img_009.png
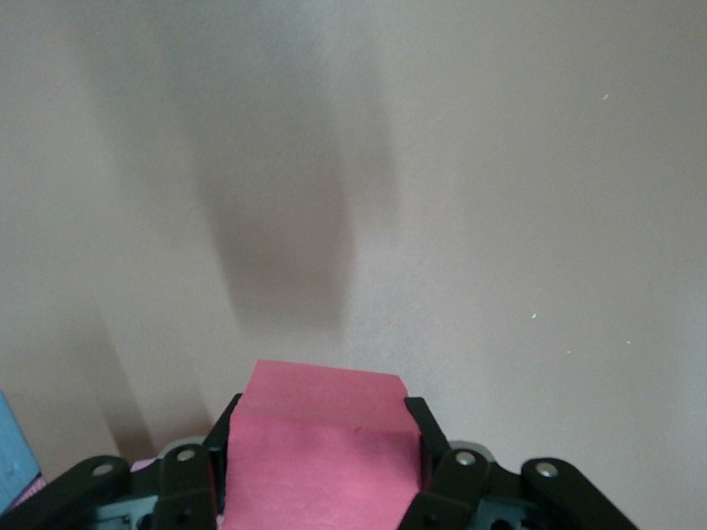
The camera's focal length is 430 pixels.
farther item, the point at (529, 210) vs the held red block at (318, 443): the point at (529, 210)
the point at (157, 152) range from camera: 23.0 cm
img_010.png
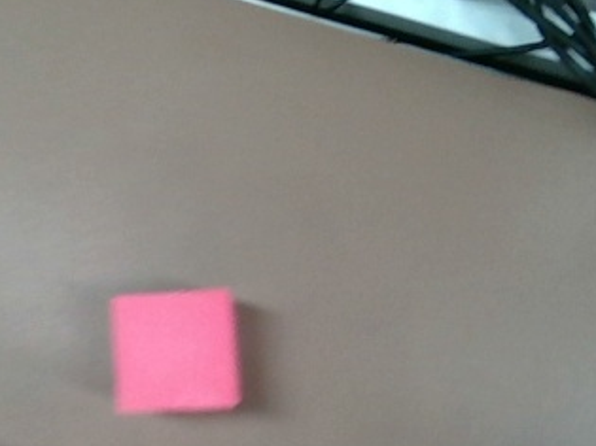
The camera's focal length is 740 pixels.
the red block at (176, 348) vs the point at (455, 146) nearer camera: the red block at (176, 348)
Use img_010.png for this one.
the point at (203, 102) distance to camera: 44.3 cm
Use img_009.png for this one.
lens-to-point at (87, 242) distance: 24.0 cm
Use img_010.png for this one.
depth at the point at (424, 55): 45.2 cm
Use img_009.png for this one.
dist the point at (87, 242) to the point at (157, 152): 6.6 cm
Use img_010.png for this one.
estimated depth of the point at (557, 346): 42.4 cm
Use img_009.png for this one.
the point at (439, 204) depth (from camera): 24.5 cm
